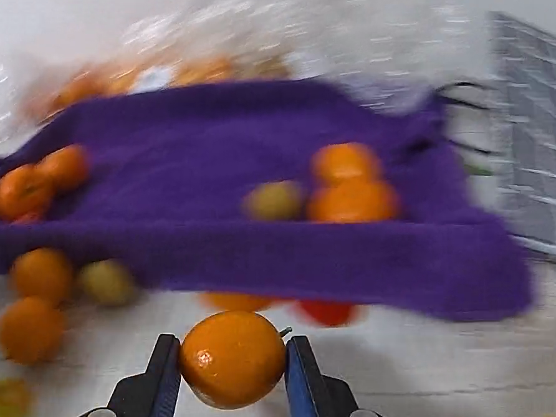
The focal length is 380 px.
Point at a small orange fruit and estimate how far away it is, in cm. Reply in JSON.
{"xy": [233, 360], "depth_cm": 10.5}
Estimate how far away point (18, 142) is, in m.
0.396
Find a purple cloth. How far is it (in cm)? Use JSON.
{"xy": [174, 158], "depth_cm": 29.8}
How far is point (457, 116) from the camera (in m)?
0.305
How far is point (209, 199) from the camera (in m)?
0.246
